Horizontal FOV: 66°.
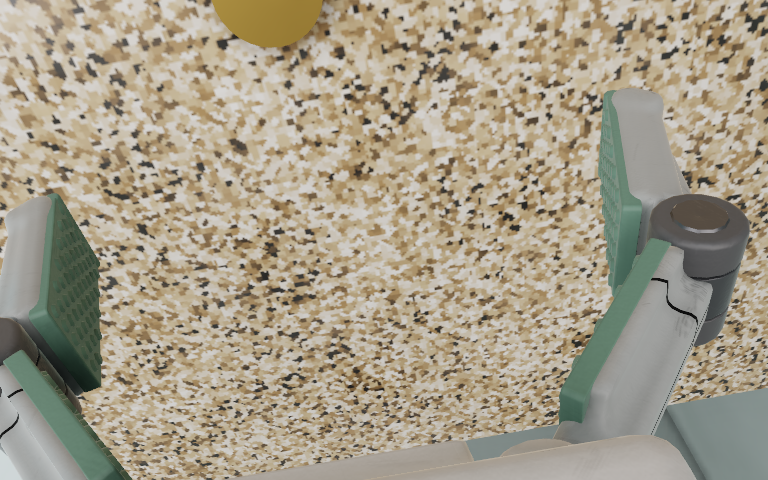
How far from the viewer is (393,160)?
1.156ft

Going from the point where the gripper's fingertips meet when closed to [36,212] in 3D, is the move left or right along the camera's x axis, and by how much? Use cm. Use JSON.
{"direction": "left", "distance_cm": 7.1}

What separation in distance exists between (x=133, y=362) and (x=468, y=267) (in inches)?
10.05

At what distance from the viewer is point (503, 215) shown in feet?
1.264

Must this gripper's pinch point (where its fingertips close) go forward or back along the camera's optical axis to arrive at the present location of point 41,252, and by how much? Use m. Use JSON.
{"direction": "back", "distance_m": 0.027}

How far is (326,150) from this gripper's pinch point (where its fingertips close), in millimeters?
192

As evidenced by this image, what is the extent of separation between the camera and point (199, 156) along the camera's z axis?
339 mm

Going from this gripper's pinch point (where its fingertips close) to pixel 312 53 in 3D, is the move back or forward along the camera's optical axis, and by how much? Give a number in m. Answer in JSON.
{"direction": "forward", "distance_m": 0.152}

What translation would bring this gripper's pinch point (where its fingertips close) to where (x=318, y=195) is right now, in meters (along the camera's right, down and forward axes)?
(-0.028, -0.012, 0.205)

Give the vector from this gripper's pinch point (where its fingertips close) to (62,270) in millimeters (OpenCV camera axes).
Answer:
(-60, 23, -25)

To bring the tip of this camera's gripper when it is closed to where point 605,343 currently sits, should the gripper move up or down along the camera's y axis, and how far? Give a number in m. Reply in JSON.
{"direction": "down", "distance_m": 0.031}

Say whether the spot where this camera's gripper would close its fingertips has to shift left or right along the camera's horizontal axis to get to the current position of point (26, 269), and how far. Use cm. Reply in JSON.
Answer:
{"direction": "left", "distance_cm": 6.3}

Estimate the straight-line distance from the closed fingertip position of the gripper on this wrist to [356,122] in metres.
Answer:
0.185

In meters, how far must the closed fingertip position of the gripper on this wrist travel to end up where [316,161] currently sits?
0.195

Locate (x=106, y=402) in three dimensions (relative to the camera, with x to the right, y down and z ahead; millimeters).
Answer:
(-216, 127, 461)

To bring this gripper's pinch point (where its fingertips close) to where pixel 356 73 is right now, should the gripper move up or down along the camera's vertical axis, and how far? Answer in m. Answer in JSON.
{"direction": "up", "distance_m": 0.074}

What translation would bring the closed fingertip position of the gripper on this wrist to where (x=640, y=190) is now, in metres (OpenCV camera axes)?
(0.061, 0.006, -0.045)

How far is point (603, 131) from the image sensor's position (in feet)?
0.476

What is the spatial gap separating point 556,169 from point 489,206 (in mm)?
47

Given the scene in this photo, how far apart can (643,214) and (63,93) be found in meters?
0.302
